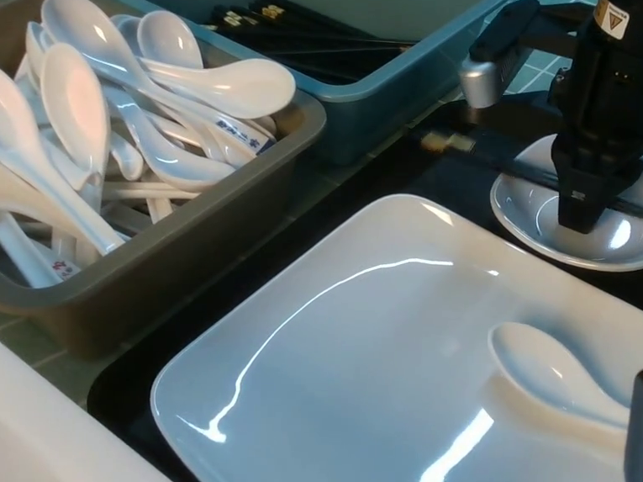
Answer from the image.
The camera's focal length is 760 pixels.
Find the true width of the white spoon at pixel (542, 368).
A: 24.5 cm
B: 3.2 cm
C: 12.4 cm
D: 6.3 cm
B
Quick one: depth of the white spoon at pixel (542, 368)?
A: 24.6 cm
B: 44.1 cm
B
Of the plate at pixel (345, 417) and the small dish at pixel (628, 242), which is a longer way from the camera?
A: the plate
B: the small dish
B
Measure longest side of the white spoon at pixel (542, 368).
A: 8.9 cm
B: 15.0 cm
A
